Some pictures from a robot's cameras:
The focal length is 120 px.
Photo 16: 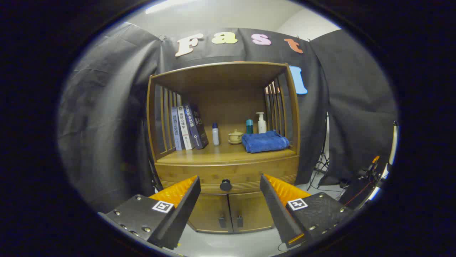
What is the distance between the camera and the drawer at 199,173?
368 mm
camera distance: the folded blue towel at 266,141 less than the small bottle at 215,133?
yes
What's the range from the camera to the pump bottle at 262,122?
633 mm
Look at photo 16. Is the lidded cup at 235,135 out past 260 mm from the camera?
yes
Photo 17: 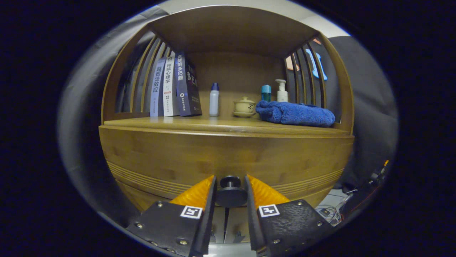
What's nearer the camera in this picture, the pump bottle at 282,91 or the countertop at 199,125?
the countertop
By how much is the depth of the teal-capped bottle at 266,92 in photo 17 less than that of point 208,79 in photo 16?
95 mm
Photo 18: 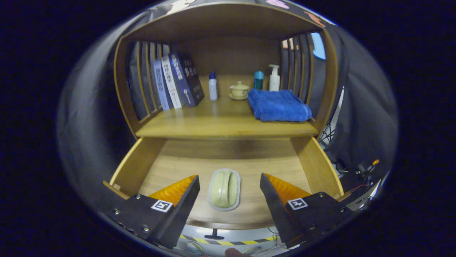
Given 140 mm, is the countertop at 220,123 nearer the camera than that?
no
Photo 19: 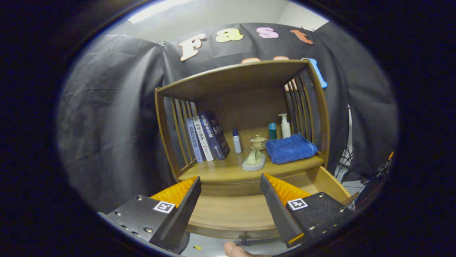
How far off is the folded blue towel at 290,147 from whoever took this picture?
384 mm
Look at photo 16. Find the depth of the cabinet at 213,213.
393 mm
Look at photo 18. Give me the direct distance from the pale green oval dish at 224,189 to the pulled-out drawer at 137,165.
267 mm
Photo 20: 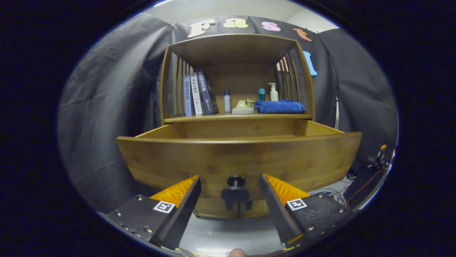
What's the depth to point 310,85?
311 mm
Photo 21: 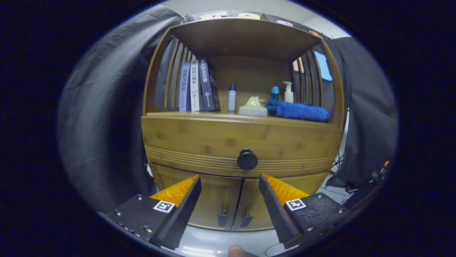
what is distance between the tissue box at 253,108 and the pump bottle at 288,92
320 mm
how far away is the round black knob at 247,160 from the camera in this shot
209 mm
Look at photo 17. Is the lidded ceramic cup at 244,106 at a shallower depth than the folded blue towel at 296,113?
no
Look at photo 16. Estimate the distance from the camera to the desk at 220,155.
449 mm
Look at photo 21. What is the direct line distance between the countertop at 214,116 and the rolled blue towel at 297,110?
227 mm
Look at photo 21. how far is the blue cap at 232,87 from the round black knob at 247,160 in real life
402 mm
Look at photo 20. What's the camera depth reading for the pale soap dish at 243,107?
416 mm
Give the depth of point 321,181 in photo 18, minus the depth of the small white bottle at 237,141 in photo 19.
-402 mm
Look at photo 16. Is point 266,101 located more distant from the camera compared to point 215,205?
yes
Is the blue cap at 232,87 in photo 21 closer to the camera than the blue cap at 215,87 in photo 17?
no
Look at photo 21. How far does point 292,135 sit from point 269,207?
188 mm
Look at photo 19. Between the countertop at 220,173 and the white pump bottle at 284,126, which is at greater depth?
the white pump bottle
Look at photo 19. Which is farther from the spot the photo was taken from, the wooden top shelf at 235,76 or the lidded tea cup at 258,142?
the lidded tea cup
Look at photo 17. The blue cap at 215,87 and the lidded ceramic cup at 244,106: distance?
136 mm
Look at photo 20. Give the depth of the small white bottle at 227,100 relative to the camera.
608 mm
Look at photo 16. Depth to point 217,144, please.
639 mm
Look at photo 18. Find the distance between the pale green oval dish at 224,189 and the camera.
216 mm
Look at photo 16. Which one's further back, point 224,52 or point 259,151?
point 224,52
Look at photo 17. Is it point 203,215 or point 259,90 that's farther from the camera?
point 259,90
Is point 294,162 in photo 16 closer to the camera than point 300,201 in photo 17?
no
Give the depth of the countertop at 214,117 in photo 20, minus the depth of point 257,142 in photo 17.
232 mm
